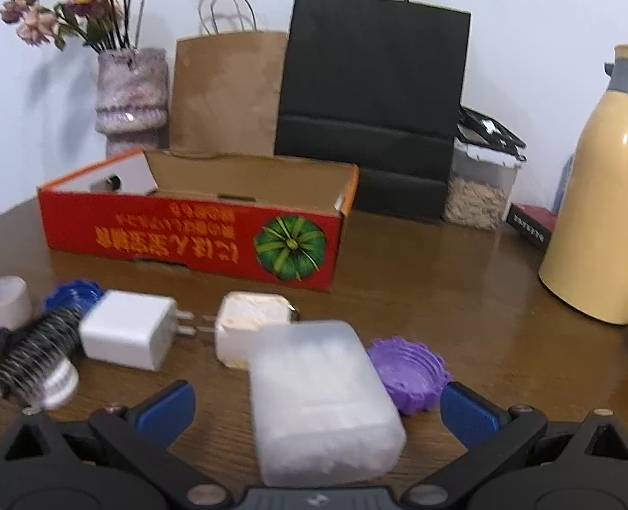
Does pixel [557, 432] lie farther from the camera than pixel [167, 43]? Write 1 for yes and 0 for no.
0
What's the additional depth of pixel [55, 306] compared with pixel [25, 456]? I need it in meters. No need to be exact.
0.16 m.
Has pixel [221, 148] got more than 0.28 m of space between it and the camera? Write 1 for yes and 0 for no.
1
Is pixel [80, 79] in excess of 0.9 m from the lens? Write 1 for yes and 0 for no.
0
